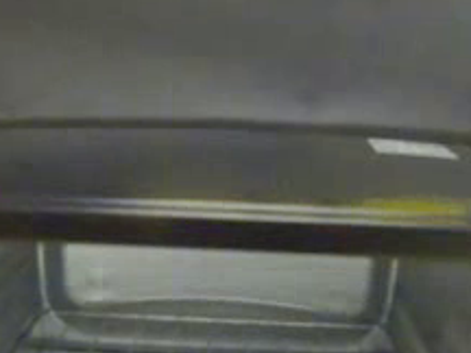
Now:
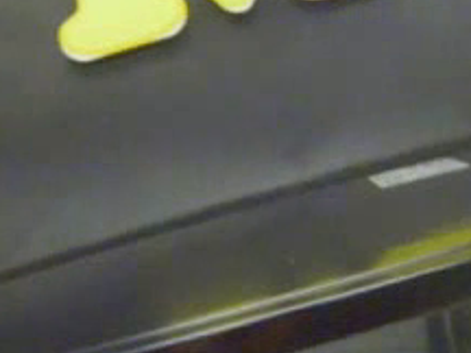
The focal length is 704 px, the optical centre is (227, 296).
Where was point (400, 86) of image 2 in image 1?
[424, 69]
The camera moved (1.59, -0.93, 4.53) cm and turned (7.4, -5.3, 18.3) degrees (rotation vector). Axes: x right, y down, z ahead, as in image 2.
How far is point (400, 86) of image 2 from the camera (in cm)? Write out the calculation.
Match in image 1: (424, 69)
Lens distortion: too large to triangulate
Depth by eye ≈ 56.4 cm
